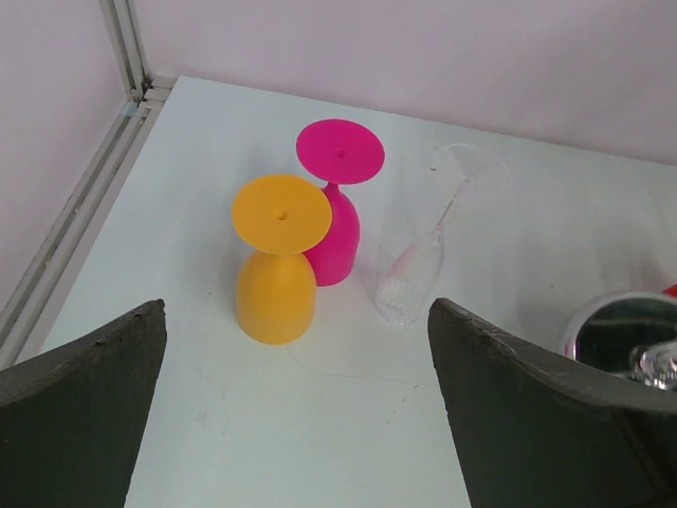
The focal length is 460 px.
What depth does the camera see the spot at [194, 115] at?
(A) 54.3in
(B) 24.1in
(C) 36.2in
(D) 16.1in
B
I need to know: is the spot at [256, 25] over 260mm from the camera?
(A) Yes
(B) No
A
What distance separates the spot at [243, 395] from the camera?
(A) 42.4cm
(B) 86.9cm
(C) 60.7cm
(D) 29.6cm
A
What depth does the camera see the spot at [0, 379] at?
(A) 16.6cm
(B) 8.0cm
B
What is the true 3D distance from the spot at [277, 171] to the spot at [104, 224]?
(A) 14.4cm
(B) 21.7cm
B
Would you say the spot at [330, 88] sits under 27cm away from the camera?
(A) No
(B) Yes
A
